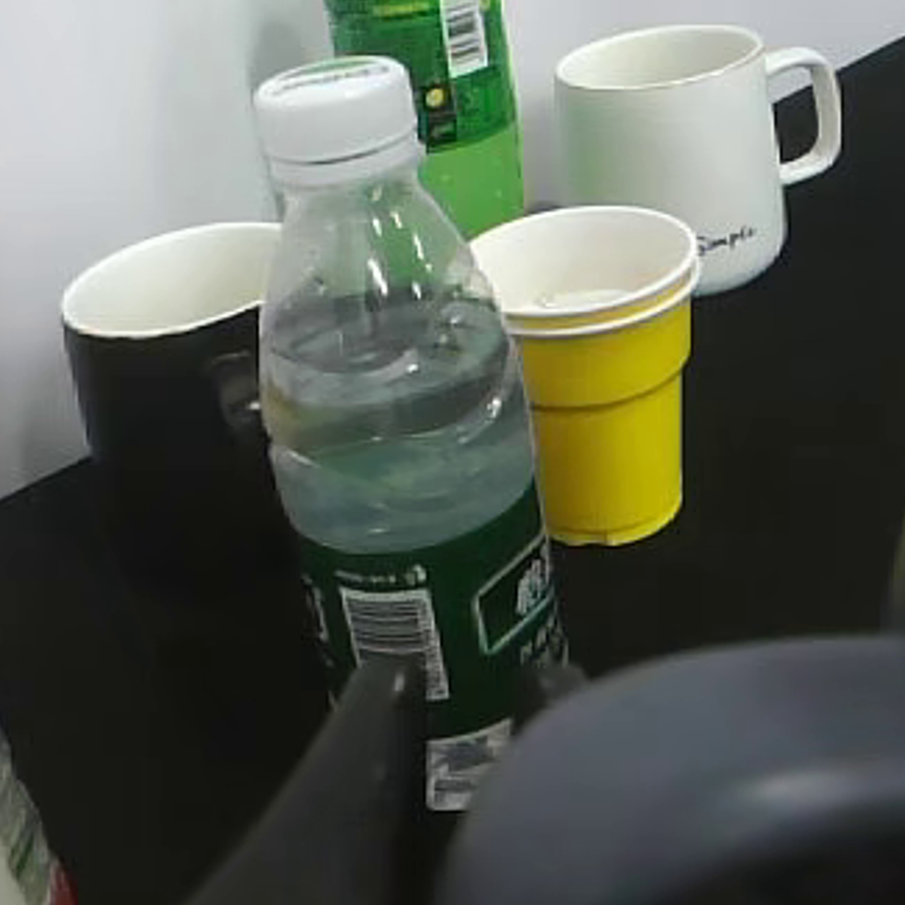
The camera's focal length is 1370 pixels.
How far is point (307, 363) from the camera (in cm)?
28.1
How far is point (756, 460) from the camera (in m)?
0.436
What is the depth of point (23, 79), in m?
0.466
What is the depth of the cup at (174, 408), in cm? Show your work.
Physical size ~ 11.7 cm
Edges: (168, 234), (181, 582)
Size in pixels = sqrt((181 - 168)**2 + (582 - 234)**2) = 348 px
Depth = focal length * physical size / size in pixels = 1370 * 11.7 / 348 = 46.1 cm
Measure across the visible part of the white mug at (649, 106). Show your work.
Physical size ~ 10.6 cm
Edges: (567, 57), (782, 186)
Size in pixels = sqrt((782 - 567)**2 + (186 - 57)**2) = 251 px
